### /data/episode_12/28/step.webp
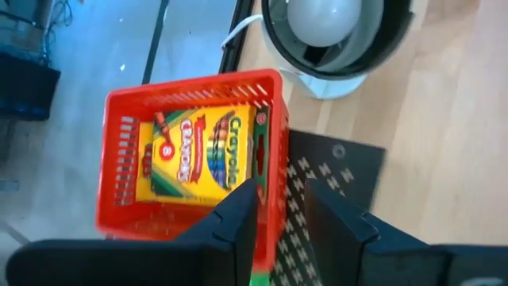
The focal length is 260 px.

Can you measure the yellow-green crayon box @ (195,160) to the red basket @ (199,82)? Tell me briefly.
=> Around 0.06 meters.
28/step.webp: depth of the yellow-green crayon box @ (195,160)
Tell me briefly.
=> 0.21 meters or so.
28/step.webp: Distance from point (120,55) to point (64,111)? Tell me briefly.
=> Close to 0.74 meters.
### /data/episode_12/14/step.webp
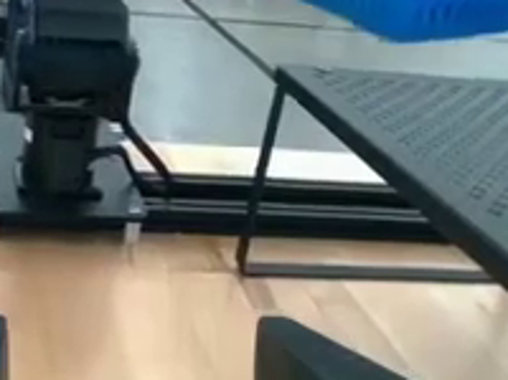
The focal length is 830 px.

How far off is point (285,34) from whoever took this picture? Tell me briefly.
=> It's 4.81 meters away.
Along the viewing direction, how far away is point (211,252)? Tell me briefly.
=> 0.63 meters or so.
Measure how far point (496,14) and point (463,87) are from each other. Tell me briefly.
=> roughly 0.18 meters
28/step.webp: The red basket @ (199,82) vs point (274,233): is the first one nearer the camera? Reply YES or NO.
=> NO
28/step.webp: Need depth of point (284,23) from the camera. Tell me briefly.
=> 0.21 meters or so.
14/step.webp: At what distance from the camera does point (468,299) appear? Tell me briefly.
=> About 0.64 meters.
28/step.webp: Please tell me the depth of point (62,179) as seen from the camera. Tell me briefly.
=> About 2.00 meters from the camera.
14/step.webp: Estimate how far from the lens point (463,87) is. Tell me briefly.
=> Maybe 0.58 meters.
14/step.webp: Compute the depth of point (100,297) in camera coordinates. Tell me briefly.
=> Looks like 0.54 meters.
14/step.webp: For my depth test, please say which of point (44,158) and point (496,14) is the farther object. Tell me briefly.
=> That would be point (44,158).
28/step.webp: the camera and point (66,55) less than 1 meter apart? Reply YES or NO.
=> NO
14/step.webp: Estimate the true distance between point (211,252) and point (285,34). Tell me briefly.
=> That's roughly 4.29 meters.
